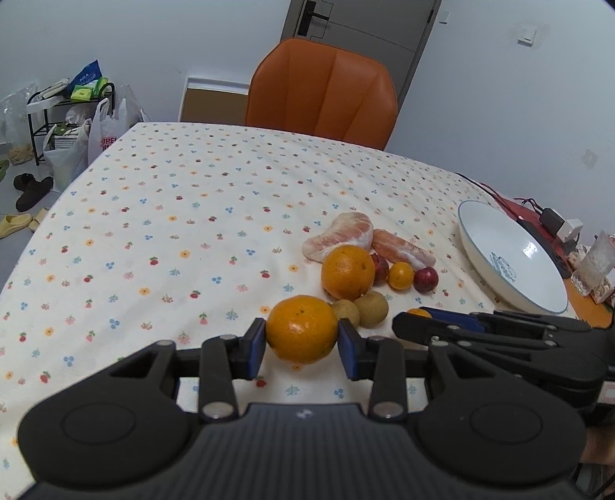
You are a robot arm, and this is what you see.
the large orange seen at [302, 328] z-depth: 13.5 centimetres.
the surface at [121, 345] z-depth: 14.9 centimetres.
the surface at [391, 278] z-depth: 24.8 centimetres.
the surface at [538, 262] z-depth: 34.3 centimetres.
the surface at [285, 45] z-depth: 77.0 centimetres.
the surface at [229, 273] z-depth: 21.7 centimetres.
